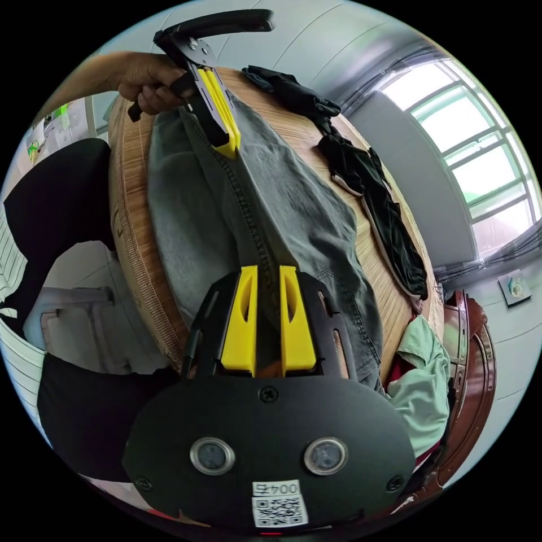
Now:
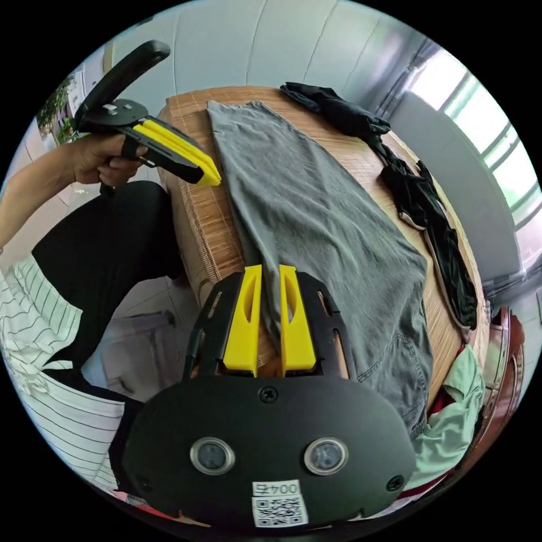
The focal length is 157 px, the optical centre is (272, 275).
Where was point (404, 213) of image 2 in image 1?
[337, 176]
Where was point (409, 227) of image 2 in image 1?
[342, 190]
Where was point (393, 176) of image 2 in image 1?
[330, 146]
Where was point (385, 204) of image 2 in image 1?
[317, 166]
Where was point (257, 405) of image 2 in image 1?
on the gripper
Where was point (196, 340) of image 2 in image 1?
on the gripper
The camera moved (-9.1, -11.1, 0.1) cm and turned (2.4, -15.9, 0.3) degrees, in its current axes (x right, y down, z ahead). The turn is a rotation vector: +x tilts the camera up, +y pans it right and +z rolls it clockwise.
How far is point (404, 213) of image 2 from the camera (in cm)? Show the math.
Match in image 1: (337, 176)
Lens distortion: too large to triangulate
Depth by eye ≈ 36.5 cm
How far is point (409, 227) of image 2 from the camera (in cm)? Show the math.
Match in image 1: (342, 190)
Lens distortion: too large to triangulate
Depth by eye ≈ 37.8 cm
